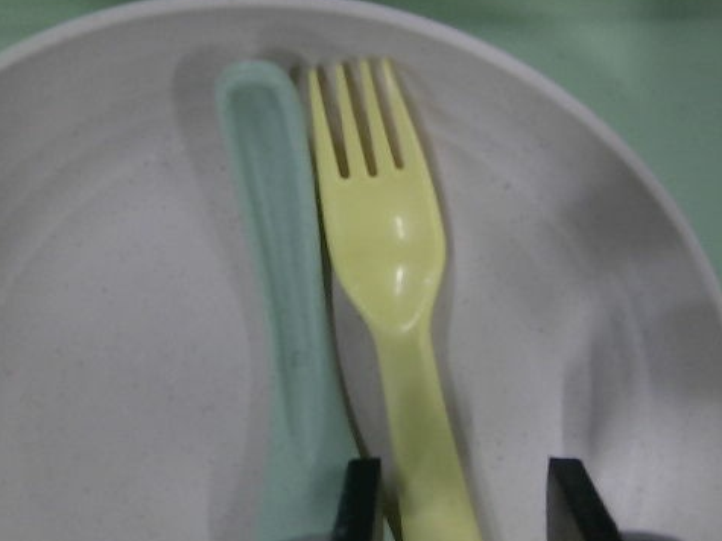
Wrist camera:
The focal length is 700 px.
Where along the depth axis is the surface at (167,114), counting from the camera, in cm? 15.2
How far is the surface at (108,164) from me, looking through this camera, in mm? 156
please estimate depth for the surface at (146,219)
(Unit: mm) 161
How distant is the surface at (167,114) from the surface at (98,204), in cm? 2.6
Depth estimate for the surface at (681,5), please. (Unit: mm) 152
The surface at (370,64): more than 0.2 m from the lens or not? nope
